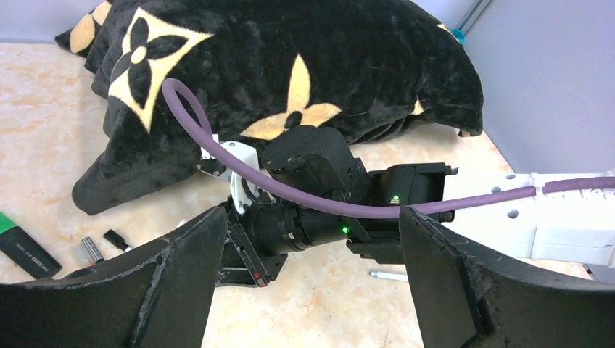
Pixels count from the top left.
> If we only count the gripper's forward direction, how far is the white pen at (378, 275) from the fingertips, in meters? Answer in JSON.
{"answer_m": 0.109}
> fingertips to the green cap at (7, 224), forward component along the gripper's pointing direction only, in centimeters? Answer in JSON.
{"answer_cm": 10.7}
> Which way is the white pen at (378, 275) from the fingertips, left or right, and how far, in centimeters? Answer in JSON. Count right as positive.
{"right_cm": 10.1}
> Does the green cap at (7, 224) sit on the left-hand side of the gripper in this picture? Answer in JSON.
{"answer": true}
